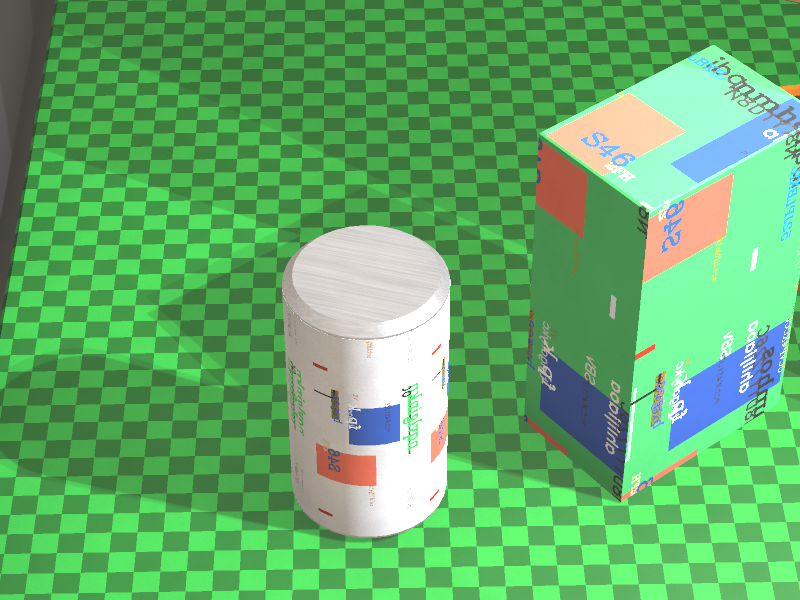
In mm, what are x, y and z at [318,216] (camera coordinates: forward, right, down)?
(1066, -40, -41)

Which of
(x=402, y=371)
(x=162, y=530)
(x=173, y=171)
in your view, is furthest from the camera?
(x=173, y=171)

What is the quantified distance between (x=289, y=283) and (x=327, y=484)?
0.093 metres

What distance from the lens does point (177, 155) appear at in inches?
43.38

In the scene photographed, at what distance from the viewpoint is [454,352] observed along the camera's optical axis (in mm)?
994

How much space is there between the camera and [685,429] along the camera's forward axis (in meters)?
0.926

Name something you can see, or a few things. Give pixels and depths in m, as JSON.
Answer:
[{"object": "box", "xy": [663, 269], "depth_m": 0.845}]

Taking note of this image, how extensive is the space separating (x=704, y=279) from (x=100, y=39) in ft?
1.441

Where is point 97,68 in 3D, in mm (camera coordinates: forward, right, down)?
(1157, -161, -123)

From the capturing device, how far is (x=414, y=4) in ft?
3.941

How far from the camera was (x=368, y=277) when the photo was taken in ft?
2.784

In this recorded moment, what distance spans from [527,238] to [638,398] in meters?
0.185

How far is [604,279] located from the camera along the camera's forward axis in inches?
33.88

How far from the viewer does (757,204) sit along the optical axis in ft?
2.834

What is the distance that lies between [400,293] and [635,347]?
98 mm

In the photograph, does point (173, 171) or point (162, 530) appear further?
point (173, 171)

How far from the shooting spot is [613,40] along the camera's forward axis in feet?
3.857

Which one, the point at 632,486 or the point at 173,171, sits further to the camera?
the point at 173,171
